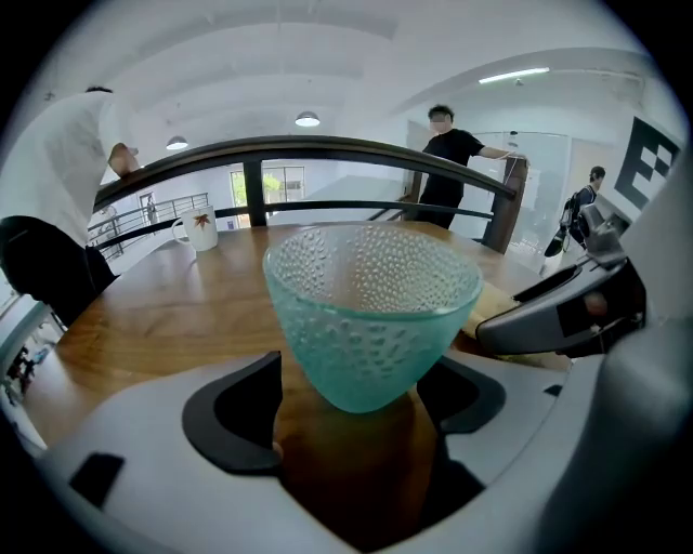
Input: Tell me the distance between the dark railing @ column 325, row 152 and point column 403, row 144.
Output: 3249 mm.
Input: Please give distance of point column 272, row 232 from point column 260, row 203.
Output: 172 mm.
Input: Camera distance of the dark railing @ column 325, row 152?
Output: 468 mm.
